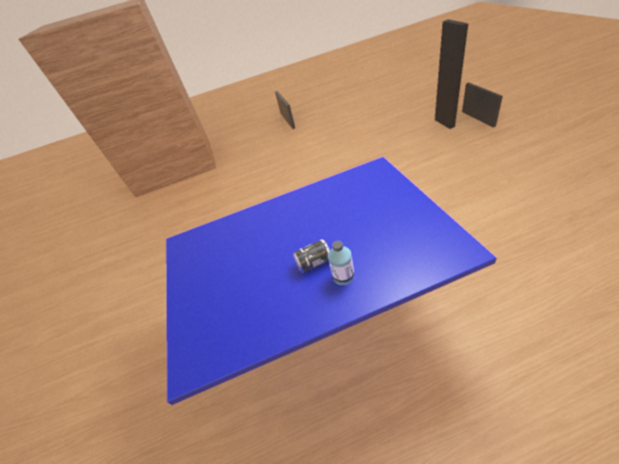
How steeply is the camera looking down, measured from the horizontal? 43°.
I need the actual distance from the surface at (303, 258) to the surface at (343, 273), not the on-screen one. 14.2 centimetres.
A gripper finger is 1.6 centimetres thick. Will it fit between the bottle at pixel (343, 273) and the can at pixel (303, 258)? Yes.
